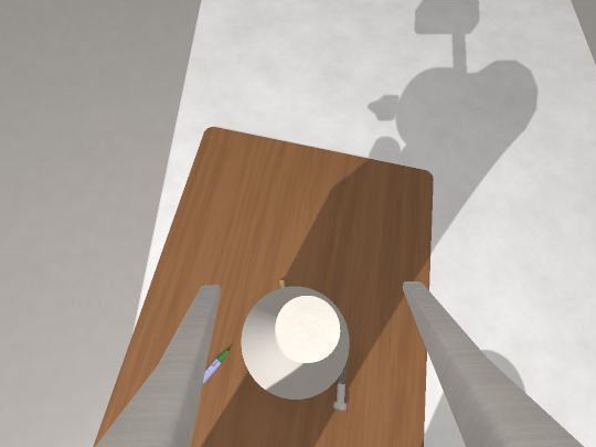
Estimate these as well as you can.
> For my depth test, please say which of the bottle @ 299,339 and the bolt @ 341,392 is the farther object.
bolt
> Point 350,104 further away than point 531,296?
yep
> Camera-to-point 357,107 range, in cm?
48.9
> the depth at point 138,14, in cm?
167.3
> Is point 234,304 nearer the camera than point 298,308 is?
nope
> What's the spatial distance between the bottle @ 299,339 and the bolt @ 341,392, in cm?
21.3
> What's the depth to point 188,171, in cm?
42.3
